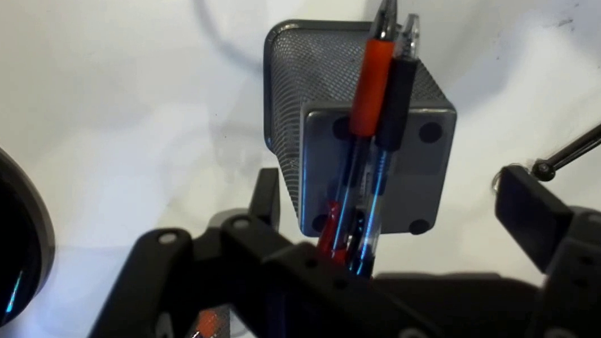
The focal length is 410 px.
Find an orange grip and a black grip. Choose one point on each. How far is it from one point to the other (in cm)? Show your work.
Orange grip: pixel (379, 49), depth ≈ 15.0 cm
Black grip: pixel (402, 73), depth ≈ 15.5 cm
Difference in the image plane ≈ 1.2 cm
Depth difference = 15.5 - 15.0 = 0.5 cm
Distance = √(difference in the image plane² + depth difference²) = √(1.2² + 0.5²) = 1.3 cm
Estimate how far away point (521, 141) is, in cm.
32.2
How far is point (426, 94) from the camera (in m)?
0.195
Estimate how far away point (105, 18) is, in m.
0.245
